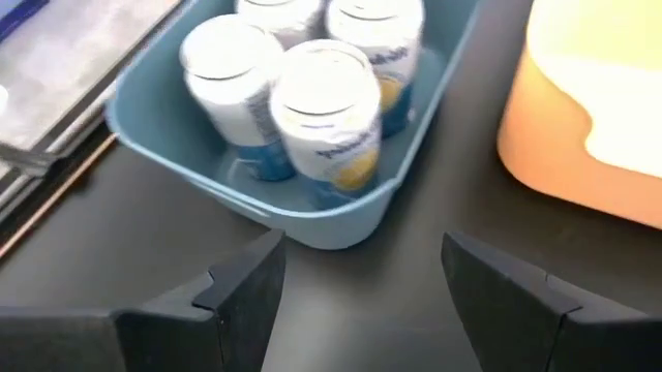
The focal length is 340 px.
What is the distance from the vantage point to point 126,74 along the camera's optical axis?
0.210 meters

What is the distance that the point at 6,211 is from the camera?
29.9cm

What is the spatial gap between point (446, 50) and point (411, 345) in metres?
0.258

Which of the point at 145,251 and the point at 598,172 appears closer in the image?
the point at 598,172

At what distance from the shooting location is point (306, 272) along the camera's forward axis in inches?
10.46

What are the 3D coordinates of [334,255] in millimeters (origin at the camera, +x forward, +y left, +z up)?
(269, 0, -53)

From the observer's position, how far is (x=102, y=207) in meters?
0.315

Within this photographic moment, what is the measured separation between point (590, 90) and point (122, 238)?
44.5 centimetres

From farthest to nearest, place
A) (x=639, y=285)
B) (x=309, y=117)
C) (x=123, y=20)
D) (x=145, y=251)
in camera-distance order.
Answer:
(x=123, y=20)
(x=145, y=251)
(x=639, y=285)
(x=309, y=117)

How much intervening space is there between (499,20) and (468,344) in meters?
0.333

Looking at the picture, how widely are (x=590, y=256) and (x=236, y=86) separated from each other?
0.906ft

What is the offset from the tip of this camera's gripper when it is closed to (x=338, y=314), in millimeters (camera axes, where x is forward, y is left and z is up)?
(140, 7, -75)

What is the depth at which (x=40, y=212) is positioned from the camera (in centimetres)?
31.6

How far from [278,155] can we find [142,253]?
151mm

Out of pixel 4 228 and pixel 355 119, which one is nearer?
pixel 355 119

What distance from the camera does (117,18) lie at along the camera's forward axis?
184.1 cm

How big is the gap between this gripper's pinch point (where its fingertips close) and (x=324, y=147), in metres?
0.089

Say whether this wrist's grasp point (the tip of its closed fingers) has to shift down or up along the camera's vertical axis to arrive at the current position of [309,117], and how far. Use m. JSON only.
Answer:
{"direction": "up", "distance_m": 0.057}

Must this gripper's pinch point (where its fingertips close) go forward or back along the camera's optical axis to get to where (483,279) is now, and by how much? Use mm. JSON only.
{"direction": "back", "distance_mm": 28}

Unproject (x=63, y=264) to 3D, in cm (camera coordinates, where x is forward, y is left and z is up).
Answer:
(29.3, 24.0, -6.6)

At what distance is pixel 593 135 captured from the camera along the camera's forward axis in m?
0.187

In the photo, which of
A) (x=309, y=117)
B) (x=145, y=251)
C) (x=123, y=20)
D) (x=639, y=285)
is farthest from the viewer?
(x=123, y=20)

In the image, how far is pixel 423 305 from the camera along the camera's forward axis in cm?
24.5

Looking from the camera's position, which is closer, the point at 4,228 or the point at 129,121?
the point at 129,121

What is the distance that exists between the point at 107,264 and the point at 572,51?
46.3 centimetres

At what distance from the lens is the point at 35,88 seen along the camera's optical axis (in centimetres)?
167.0

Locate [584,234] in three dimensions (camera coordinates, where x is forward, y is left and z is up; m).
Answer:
(0.254, -0.192, -0.034)
